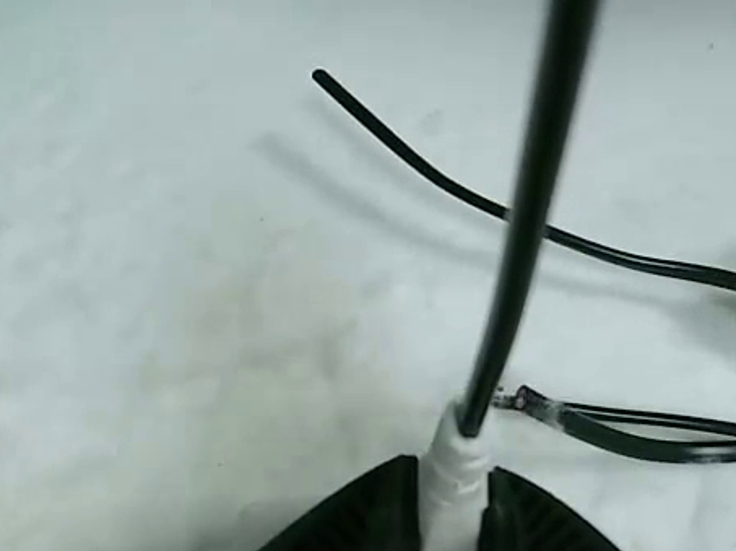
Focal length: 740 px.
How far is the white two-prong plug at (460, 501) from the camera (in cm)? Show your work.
True size ~ 1.2 cm
Edges: (418, 498), (486, 504)
Apparent size = sqrt((486 - 418)**2 + (504 - 498)**2) = 68 px
Depth = focal length * true size / apparent size = 740 * 1.2 / 68 = 13.1 cm
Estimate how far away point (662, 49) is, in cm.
27.4
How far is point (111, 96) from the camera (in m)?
0.251
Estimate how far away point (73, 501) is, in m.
0.172
